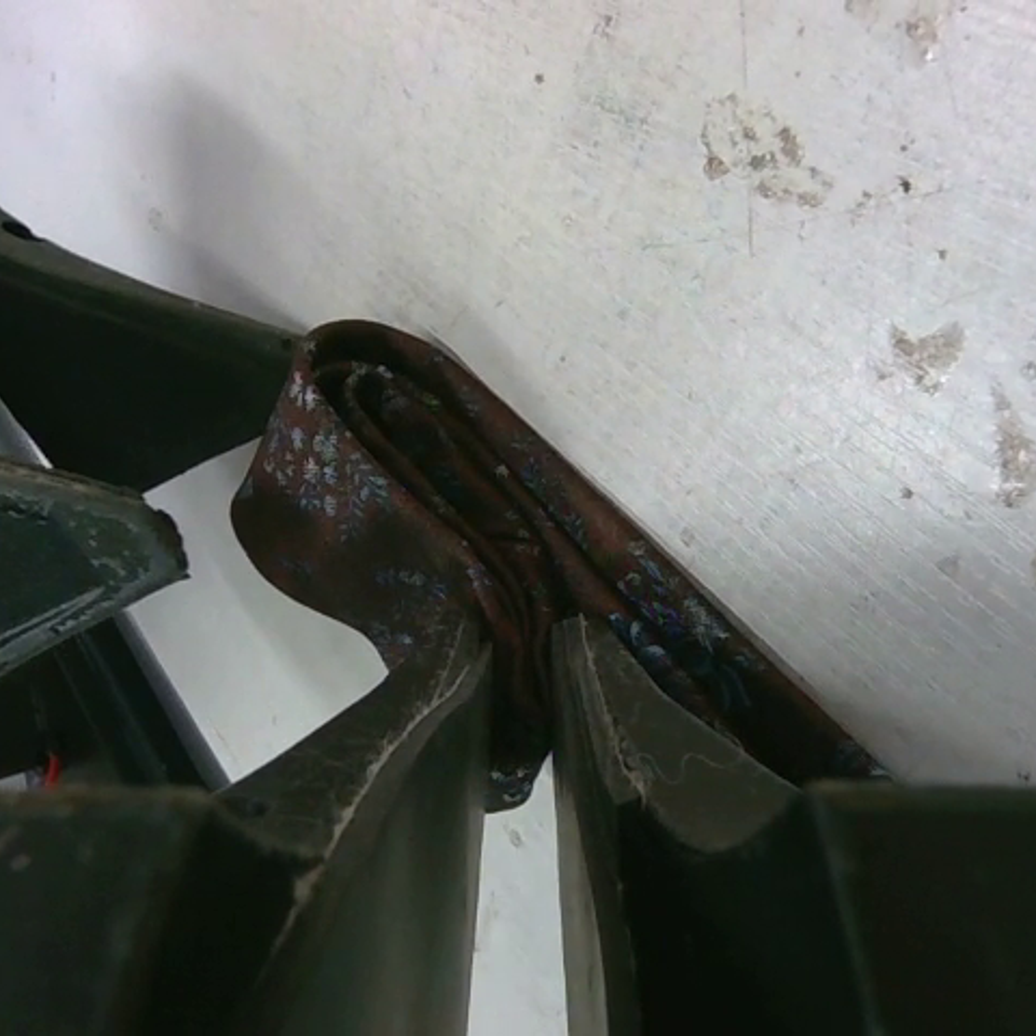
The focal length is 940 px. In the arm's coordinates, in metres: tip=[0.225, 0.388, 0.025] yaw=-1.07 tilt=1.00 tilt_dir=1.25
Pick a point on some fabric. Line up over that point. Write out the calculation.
Fabric: pixel (415, 512)
Where the gripper would land: (520, 631)
Gap right in the picture ≈ -0.019 m
Gap up in the picture ≈ 0.018 m
Picture right, in the arm's axes = (cos(yaw), sin(yaw)) = (cos(-1.07), sin(-1.07)) = (0.480, -0.877)
Picture up, in the arm's axes = (-sin(yaw), cos(yaw)) = (0.877, 0.480)
Move = gap right × picture right + gap up × picture up = -0.019 × (0.480, -0.877) + 0.018 × (0.877, 0.480) = (0.007, 0.025) m
Target = tip + move = (0.225, 0.388) + (0.007, 0.025) = (0.232, 0.413) m
Length of the move = √(0.007² + 0.025²) = 0.026 m
Lined up before moving (within 0.02 m)? 0.026 ≥ 0.02, so no
